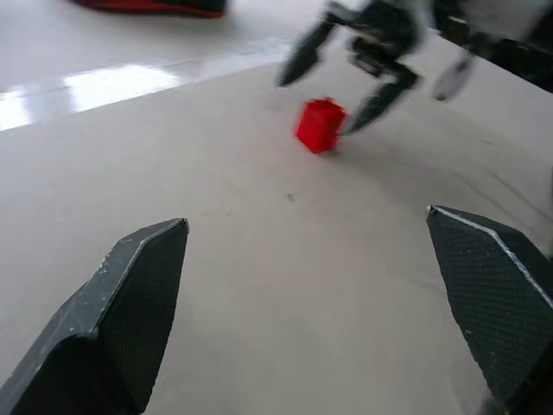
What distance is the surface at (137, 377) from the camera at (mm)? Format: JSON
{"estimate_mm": 66}
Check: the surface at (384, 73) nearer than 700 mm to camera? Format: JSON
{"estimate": true}
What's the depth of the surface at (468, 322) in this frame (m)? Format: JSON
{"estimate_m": 0.080}
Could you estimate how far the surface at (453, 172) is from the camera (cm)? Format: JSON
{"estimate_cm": 34.3}
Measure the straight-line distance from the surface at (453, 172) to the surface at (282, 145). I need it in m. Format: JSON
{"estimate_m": 0.177}
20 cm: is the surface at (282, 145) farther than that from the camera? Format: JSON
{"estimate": true}
